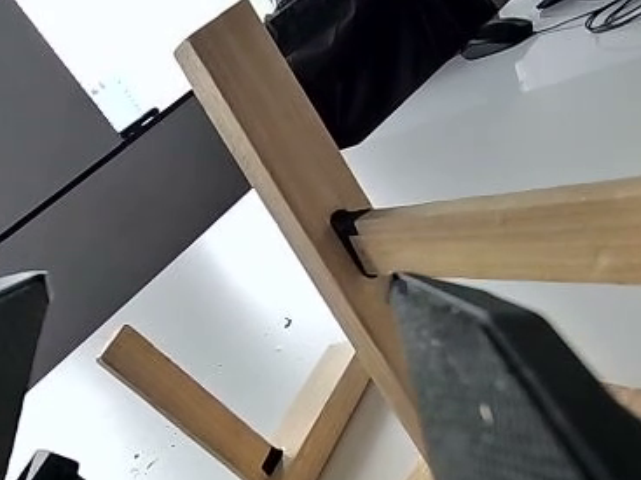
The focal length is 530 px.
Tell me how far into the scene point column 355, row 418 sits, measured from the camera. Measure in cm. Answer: 33.2 centimetres
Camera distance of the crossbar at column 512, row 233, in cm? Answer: 16.9 centimetres
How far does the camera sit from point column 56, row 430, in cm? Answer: 56.2 centimetres
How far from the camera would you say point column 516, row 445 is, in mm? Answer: 68 millimetres
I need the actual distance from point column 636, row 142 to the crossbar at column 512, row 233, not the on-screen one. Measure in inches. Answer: 12.0 inches
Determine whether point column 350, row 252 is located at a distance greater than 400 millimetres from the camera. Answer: nope
